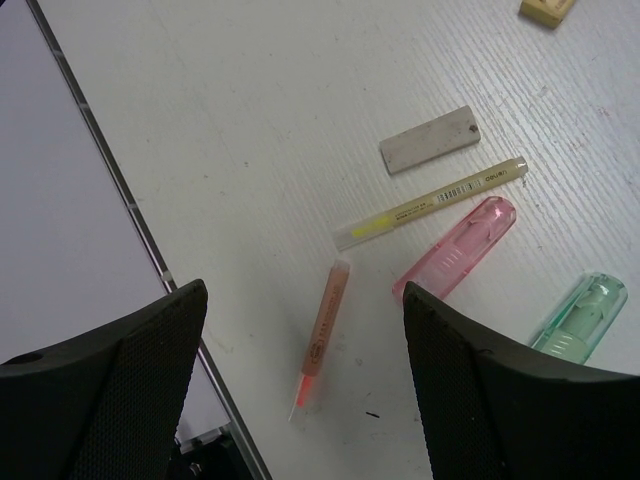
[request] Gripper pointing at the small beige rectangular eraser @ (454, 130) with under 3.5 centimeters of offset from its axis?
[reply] No.
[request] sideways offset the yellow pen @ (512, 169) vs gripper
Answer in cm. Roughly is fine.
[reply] 11 right
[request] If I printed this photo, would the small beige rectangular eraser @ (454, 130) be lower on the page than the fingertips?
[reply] No.
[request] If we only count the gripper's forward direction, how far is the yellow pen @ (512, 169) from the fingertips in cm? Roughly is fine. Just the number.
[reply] 9
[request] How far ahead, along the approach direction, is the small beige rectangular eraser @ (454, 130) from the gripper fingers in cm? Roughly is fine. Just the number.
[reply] 11
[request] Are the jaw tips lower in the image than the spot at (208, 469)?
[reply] No.
